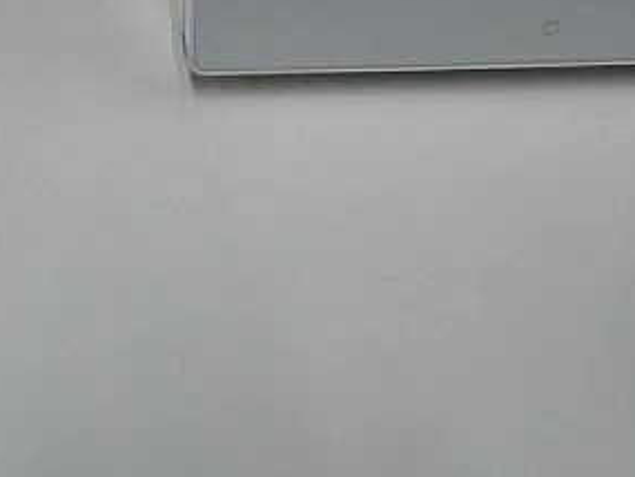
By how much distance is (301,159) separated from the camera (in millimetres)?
503

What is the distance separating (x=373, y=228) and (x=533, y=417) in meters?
0.107

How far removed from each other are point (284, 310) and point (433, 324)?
0.060 meters

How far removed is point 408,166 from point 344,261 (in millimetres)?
65

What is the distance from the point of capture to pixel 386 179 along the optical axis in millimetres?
499

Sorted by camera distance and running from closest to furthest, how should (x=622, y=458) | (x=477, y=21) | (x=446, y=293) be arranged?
(x=622, y=458)
(x=446, y=293)
(x=477, y=21)

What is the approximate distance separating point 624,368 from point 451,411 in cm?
7.3

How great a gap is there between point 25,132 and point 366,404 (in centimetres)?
20.7

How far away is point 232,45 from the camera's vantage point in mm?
501

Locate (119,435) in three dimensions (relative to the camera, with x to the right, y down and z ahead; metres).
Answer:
(-0.073, 0.073, 0.405)

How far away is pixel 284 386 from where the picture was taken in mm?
424

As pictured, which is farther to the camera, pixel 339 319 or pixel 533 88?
pixel 533 88

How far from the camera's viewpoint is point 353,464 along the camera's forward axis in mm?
405

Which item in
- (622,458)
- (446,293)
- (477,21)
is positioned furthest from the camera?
(477,21)

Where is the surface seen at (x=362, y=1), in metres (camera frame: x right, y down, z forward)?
(0.020, -0.107, 0.497)

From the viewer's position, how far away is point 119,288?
448 mm

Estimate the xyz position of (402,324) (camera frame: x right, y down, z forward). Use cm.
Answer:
(3.4, 3.5, 44.7)

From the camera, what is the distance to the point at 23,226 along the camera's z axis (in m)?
0.466

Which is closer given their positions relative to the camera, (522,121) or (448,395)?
(448,395)

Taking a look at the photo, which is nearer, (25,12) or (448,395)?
(448,395)

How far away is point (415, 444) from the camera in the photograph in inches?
16.23

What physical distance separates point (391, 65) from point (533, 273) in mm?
127

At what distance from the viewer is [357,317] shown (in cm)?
44.7
